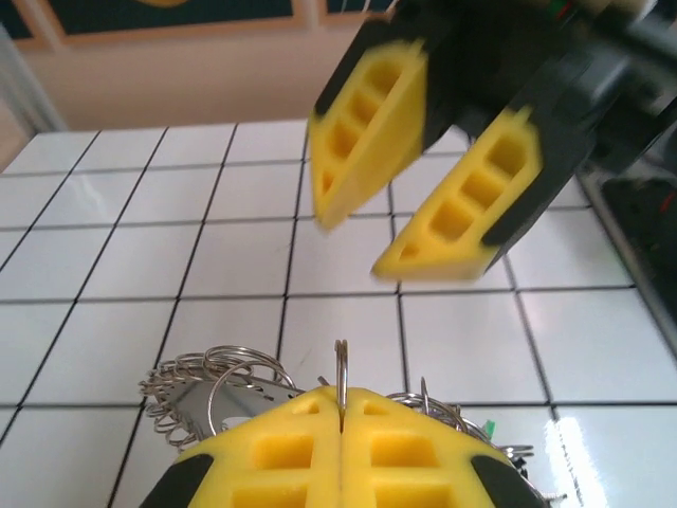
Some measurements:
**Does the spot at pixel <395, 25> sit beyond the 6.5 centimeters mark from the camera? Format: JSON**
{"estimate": true}

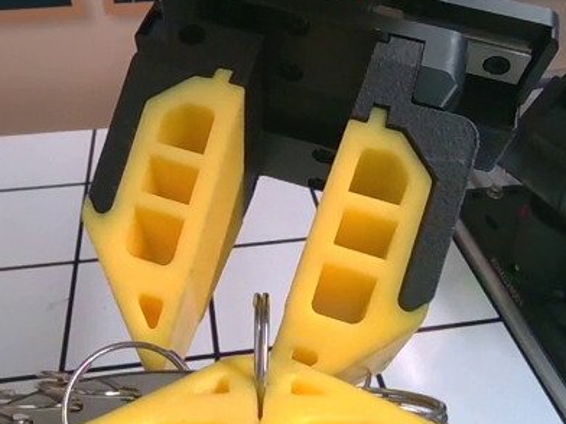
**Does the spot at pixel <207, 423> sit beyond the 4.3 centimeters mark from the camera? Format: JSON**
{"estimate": true}

